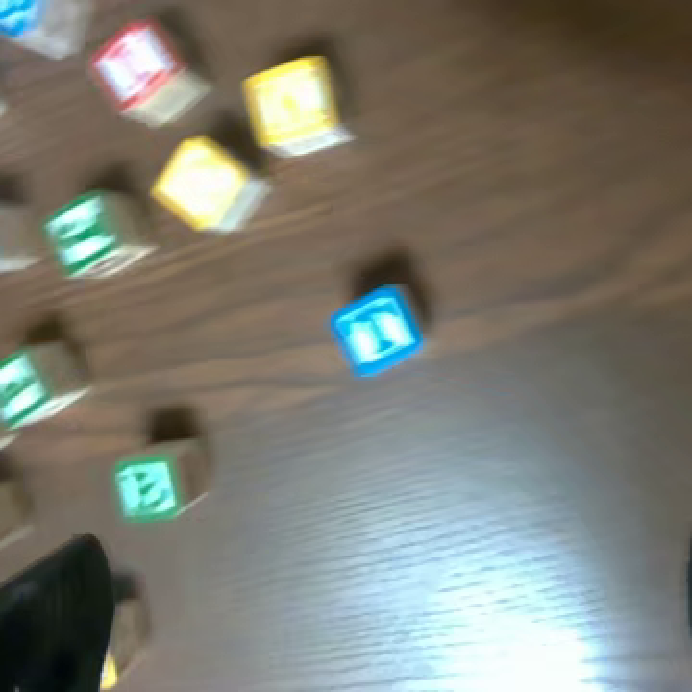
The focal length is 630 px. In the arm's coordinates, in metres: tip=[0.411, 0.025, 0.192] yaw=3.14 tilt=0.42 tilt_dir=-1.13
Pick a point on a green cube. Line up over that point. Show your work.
Green cube: pixel (95, 239)
Going straight down, the gripper lands at: (469, 394)
Offset right in the image ≈ -0.169 m
Offset up in the image ≈ 0.071 m
Image right, in the arm's axes = (cos(yaw), sin(yaw)) = (cos(3.14), sin(3.14)) = (-1.000, 0.002)
Image up, in the arm's axes = (-sin(yaw), cos(yaw)) = (-0.002, -1.000)
Move = offset right * image right + offset up * image up = -0.169 * (-1.000, 0.002) + 0.071 * (-0.002, -1.000) = (0.169, -0.071) m
New position = tip + move = (0.411, 0.025) + (0.169, -0.071) = (0.580, -0.046) m
Distance to move = sqrt(0.169^2 + (-0.071)^2) = 0.183 m
Lined up before moving (within 0.02 m)? 0.183 >= 0.02, so no
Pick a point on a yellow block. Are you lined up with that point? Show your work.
Yellow block: pixel (291, 104)
Going straight down, the gripper lands at: (469, 394)
Offset right in the image ≈ -0.073 m
Offset up in the image ≈ 0.125 m
Image right, in the arm's axes = (cos(yaw), sin(yaw)) = (cos(3.14), sin(3.14)) = (-1.000, 0.002)
Image up, in the arm's axes = (-sin(yaw), cos(yaw)) = (-0.002, -1.000)
Move = offset right * image right + offset up * image up = -0.073 * (-1.000, 0.002) + 0.125 * (-0.002, -1.000) = (0.073, -0.125) m
New position = tip + move = (0.411, 0.025) + (0.073, -0.125) = (0.484, -0.100) m
Distance to move = sqrt(0.073^2 + (-0.125)^2) = 0.145 m
Lined up (within 0.02 m)? 0.145 >= 0.02, so no
